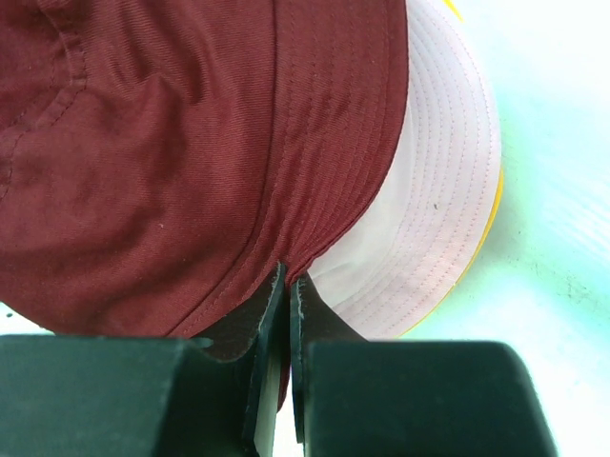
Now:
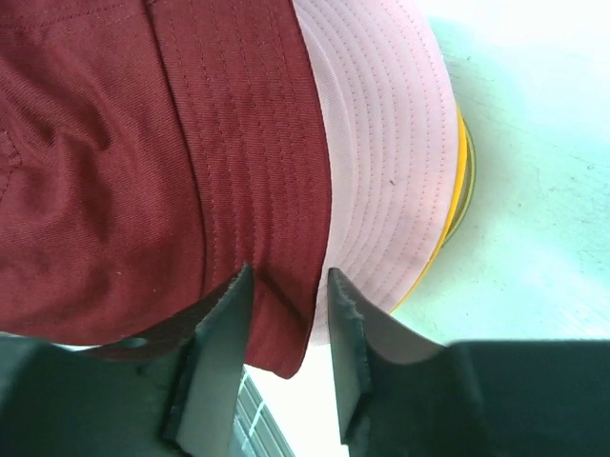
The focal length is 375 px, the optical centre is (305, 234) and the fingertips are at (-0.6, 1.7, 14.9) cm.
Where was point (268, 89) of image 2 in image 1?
[365, 102]
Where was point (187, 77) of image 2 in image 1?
[295, 66]
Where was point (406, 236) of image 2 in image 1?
[436, 259]
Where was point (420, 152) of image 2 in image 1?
[464, 183]
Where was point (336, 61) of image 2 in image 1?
[411, 87]
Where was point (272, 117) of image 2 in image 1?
[358, 126]
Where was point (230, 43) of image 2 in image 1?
[343, 52]
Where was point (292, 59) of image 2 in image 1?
[394, 82]
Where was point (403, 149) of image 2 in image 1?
[450, 178]
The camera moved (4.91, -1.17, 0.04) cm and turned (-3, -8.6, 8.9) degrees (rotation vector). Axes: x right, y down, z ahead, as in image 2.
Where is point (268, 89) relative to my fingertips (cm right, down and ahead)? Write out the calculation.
Same point in image 1: (365, 102)
Lens distortion: small
Without the rotation = (365, 102) rotated by (3, 8.6, -8.9) degrees = (402, 62)
Disparity in x = 402 − 268 = 134 px
Pixels from centre = 402 − 305 = 97 px
Depth = (focal length × move right − pixels from centre × move ahead) ÷ disparity = (375 × 4.91 − 97 × 0.04) ÷ 134 = (1841.25 − 3.88) ÷ 134 = 1837.37 ÷ 134 = 13.7 cm
Right of the camera = (x − centre x) × depth ÷ focal length = (268 − 305) × 13.7 ÷ 375 = -1.4 cm
Down from the camera = (y − centre y) × depth ÷ focal length = (89 − 234) × 13.7 ÷ 375 = -5.3 cm
From the fingertips = (right, down, depth) − fingertips = (-1.4, -5.3, 13.7) − (-0.6, 1.7, 14.9) = (-0.8, -7.0, -1.2) cm
Between the fingers? no
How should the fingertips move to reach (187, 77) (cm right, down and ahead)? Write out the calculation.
Same point in image 1: (295, 66)
Lens distortion: small
Without the rotation = (295, 66) rotated by (3, 8.6, -8.9) degrees = (323, 41)
Disparity in x = 323 − 187 = 136 px
Pixels from centre = 323 − 305 = 18 px
Depth = (focal length × move right − pixels from centre × move ahead) ÷ disparity = (375 × 4.91 − 18 × 0.04) ÷ 136 = (1841.25 − 0.72) ÷ 136 = 1840.53 ÷ 136 = 13.5 cm
Right of the camera = (x − centre x) × depth ÷ focal length = (187 − 305) × 13.5 ÷ 375 = -4.2 cm
Down from the camera = (y − centre y) × depth ÷ focal length = (77 − 234) × 13.5 ÷ 375 = -5.7 cm
From the fingertips = (right, down, depth) − fingertips = (-4.2, -5.7, 13.5) − (-0.6, 1.7, 14.9) = (-3.6, -7.4, -1.4) cm
Between the fingers? no
